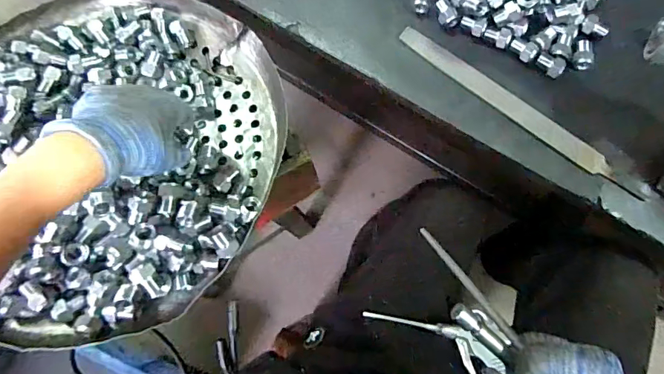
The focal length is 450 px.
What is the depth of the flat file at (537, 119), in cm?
47.6
